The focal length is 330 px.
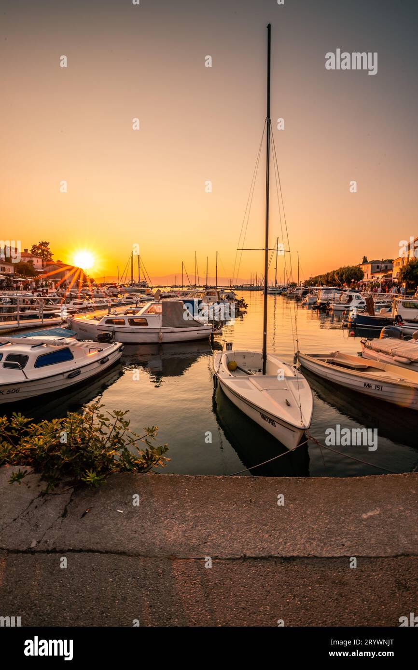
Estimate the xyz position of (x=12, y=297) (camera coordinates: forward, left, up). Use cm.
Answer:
(3731, 2189, 423)

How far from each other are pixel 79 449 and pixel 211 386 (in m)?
11.8

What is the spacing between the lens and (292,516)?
179 inches

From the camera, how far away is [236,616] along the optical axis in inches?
122

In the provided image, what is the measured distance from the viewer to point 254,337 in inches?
1286

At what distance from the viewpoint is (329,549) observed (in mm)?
3965

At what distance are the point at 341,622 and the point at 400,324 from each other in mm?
35530

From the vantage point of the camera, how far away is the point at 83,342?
732 inches

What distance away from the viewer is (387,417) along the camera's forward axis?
1291 centimetres

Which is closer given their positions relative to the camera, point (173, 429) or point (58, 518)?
point (58, 518)

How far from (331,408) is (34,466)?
11607mm

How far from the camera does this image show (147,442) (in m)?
5.33

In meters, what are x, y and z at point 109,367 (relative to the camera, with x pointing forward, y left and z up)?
(19.53, 5.79, -1.90)

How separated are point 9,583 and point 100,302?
55355 mm

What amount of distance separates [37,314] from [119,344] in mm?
20925

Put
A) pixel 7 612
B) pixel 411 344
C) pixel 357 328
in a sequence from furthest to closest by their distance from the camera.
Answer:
pixel 357 328
pixel 411 344
pixel 7 612

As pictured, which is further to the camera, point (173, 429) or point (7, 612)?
point (173, 429)

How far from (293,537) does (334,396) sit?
12.0 m

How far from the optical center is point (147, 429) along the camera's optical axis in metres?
5.61

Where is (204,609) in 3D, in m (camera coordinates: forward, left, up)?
(3.17, 0.04, -2.60)

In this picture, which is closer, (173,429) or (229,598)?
(229,598)

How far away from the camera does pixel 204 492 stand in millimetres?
5062

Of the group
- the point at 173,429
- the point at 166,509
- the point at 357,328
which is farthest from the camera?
the point at 357,328
